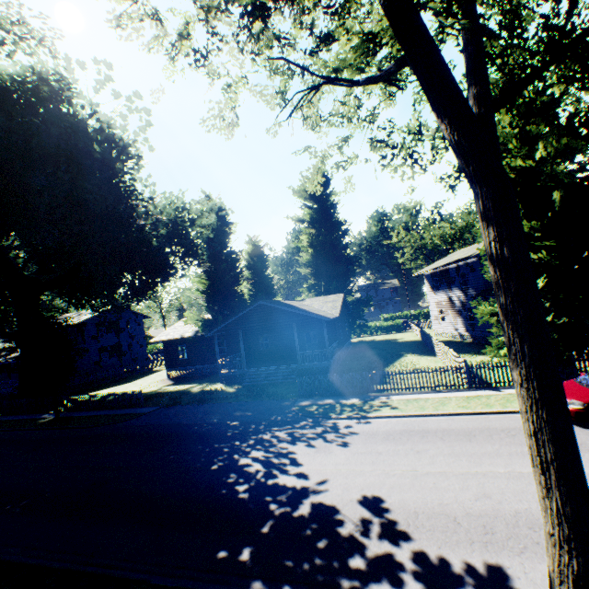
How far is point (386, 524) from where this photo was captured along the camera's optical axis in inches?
275

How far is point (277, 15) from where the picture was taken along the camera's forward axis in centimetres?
747

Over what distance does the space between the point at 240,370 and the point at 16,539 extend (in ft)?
57.2

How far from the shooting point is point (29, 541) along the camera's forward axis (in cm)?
823

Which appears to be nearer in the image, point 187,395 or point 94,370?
point 187,395

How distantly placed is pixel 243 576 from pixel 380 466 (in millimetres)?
5084

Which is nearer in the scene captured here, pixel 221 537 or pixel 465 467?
pixel 221 537

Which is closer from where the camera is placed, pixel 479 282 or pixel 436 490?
pixel 436 490

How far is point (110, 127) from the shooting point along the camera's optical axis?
22922mm

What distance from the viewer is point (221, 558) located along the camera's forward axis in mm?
6684

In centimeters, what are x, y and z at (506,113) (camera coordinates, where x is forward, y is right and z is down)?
(1478, 1065, -908)

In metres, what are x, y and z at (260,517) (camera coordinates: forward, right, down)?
(7.84, -0.89, 5.94)

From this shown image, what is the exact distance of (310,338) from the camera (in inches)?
1547

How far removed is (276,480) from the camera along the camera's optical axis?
946 cm

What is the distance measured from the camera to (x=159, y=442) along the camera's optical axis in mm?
14258

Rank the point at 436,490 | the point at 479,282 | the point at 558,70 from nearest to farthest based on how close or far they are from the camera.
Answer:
the point at 558,70, the point at 436,490, the point at 479,282

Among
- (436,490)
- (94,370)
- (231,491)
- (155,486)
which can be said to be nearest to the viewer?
(436,490)

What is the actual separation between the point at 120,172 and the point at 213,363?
1998cm

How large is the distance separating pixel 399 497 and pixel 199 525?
17.8 ft

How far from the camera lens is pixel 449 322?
32531mm

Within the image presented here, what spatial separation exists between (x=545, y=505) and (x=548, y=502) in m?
0.07

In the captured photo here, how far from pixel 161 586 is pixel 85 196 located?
23.3 metres

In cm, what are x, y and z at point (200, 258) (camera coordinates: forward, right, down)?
(3192, -1022, -394)
